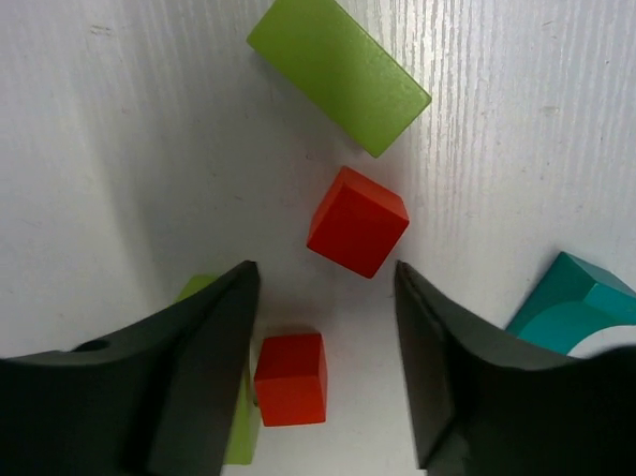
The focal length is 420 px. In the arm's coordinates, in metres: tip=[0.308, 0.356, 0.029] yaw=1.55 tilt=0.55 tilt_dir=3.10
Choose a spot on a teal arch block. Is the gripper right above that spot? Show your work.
Teal arch block: at (577, 301)
Going straight down, the gripper lands at: (326, 254)
Gap right in the image ≈ 0.089 m
Gap up in the image ≈ -0.007 m
Image right, in the arm's axes = (cos(yaw), sin(yaw)) = (cos(1.55), sin(1.55)) = (0.021, 1.000)
Image up, in the arm's axes = (-sin(yaw), cos(yaw)) = (-1.000, 0.021)
Move = gap right × image right + gap up × image up = 0.089 × (0.021, 1.000) + (-0.007) × (-1.000, 0.021) = (0.009, 0.089) m
New position = tip + move = (0.308, 0.356) + (0.009, 0.089) = (0.317, 0.445) m
Distance to move = √(0.009² + 0.089²) = 0.089 m
Lined up (within 0.02 m)? 0.089 ≥ 0.02, so no
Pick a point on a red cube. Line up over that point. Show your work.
Red cube: at (360, 219)
Going straight down, the gripper lands at: (326, 254)
Gap right in the image ≈ 0.012 m
Gap up in the image ≈ 0.023 m
Image right, in the arm's axes = (cos(yaw), sin(yaw)) = (cos(1.55), sin(1.55)) = (0.021, 1.000)
Image up, in the arm's axes = (-sin(yaw), cos(yaw)) = (-1.000, 0.021)
Move = gap right × image right + gap up × image up = 0.012 × (0.021, 1.000) + 0.023 × (-1.000, 0.021) = (-0.023, 0.012) m
New position = tip + move = (0.308, 0.356) + (-0.023, 0.012) = (0.285, 0.368) m
Distance to move = √((-0.023)² + 0.012²) = 0.026 m
Already lined up (within 0.02 m)? 0.026 ≥ 0.02, so no
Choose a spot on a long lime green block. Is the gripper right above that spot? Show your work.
Long lime green block: at (247, 421)
Going straight down, the gripper lands at: (326, 254)
Gap right in the image ≈ -0.031 m
Gap up in the image ≈ -0.062 m
Image right, in the arm's axes = (cos(yaw), sin(yaw)) = (cos(1.55), sin(1.55)) = (0.021, 1.000)
Image up, in the arm's axes = (-sin(yaw), cos(yaw)) = (-1.000, 0.021)
Move = gap right × image right + gap up × image up = -0.031 × (0.021, 1.000) + (-0.062) × (-1.000, 0.021) = (0.061, -0.032) m
New position = tip + move = (0.308, 0.356) + (0.061, -0.032) = (0.369, 0.324) m
Distance to move = √(0.061² + (-0.032)²) = 0.069 m
Lined up (within 0.02 m)? 0.069 ≥ 0.02, so no
